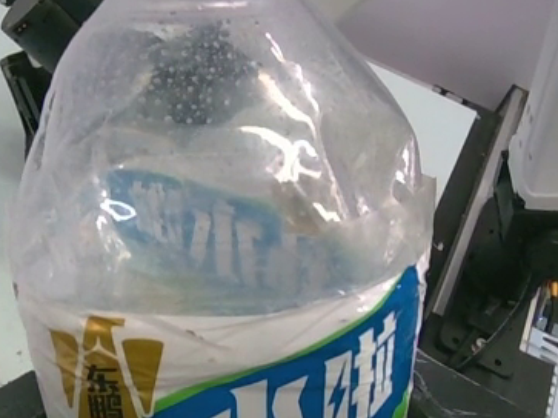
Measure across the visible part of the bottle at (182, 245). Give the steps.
Real size ≈ 6.2 cm
Edge pixels: (9, 245), (429, 245)
Size in pixels = 429 - 9 = 420 px
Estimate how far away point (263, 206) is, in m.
0.078
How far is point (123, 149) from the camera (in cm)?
8.1
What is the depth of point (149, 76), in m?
0.084
